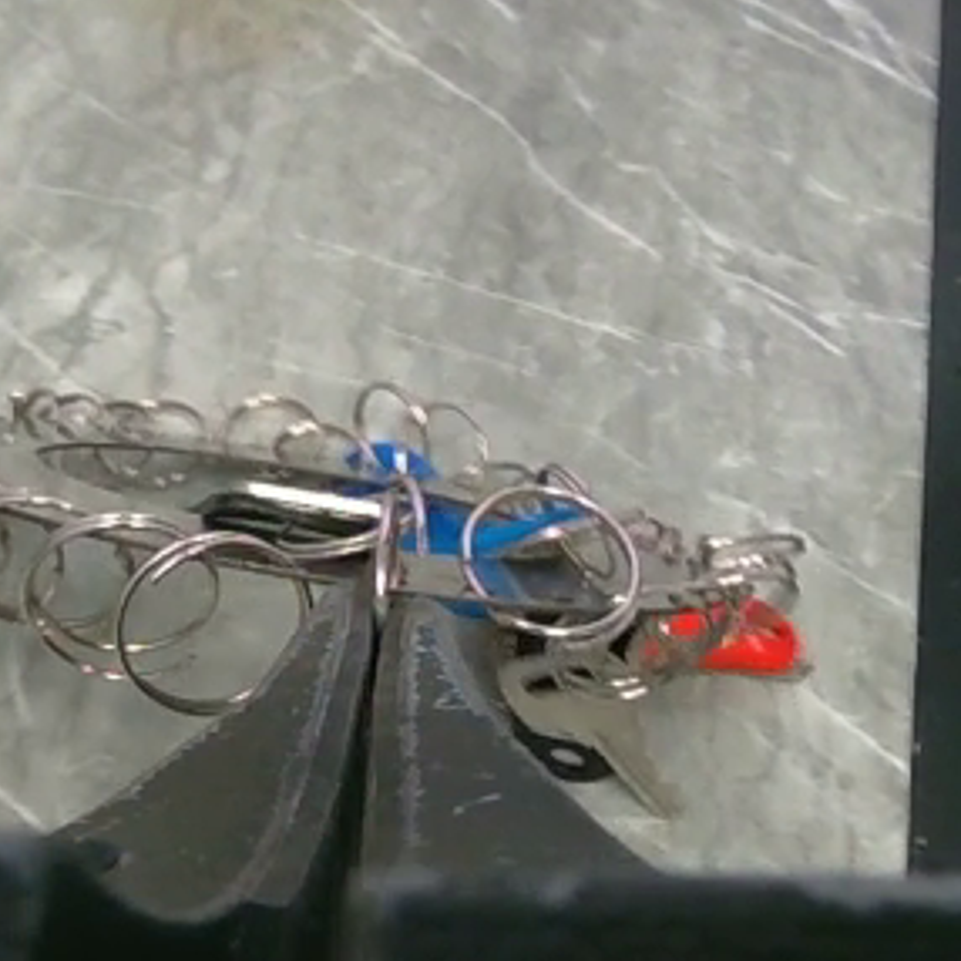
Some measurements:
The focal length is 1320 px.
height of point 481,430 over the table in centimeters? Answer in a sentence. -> Its height is 0.0 centimeters.
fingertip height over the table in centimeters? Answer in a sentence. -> The tips are 9.9 centimeters up.
